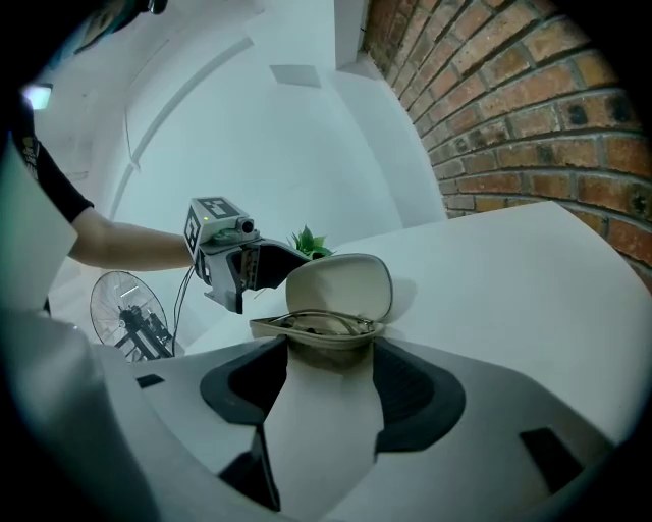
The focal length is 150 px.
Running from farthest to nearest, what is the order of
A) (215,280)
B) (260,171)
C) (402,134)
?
1. (260,171)
2. (402,134)
3. (215,280)

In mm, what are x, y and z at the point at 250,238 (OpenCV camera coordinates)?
(-119, -35, 221)

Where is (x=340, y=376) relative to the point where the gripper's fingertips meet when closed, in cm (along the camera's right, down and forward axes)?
(1.9, 5.2, 1.3)

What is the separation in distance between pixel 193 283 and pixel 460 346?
4.356 feet

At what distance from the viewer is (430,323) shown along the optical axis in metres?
0.123

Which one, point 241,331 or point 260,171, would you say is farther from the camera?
point 260,171

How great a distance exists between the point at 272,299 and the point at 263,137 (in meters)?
0.745

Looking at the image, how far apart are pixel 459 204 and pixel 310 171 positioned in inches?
24.27

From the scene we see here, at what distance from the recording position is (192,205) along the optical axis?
168mm

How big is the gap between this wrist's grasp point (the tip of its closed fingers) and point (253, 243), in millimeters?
176

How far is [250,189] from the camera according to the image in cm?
68.1

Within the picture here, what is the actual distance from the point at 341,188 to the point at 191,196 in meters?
0.882

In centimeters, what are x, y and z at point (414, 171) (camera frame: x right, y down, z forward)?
(33.1, -33.8, 49.3)

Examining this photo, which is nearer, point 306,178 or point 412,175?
point 412,175

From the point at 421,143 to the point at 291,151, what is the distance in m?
0.548

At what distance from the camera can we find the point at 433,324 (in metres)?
0.120

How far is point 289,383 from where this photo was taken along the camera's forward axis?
13.3 cm

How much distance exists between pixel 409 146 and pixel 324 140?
36.2 cm

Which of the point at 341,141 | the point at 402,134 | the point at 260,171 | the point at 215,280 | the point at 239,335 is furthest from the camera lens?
the point at 260,171

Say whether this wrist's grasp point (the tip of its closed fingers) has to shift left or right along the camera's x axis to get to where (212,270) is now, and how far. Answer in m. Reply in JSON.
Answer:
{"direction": "left", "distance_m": 0.123}

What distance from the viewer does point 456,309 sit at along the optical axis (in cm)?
11.8

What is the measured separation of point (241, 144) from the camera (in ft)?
1.986

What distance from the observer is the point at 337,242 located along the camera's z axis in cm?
73.6

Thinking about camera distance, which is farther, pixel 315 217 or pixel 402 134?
pixel 315 217

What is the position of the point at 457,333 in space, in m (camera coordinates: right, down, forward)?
(0.109, 0.062, 0.099)

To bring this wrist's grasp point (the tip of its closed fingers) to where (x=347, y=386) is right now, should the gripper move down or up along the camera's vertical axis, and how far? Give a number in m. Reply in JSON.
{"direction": "down", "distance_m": 0.053}

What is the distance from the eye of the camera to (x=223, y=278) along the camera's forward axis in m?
0.140
